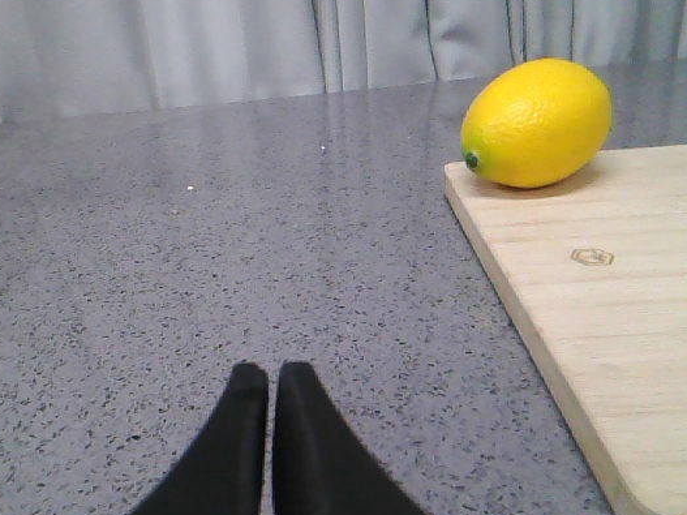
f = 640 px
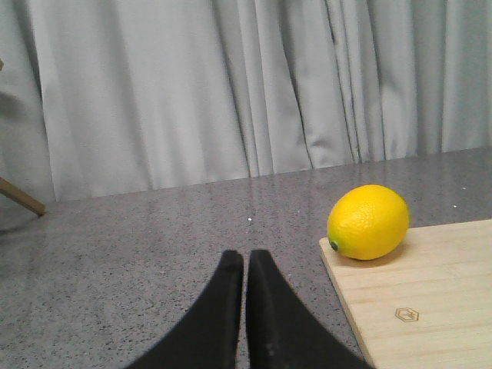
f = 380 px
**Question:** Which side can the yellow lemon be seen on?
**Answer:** right

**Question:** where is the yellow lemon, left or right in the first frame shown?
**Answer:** right

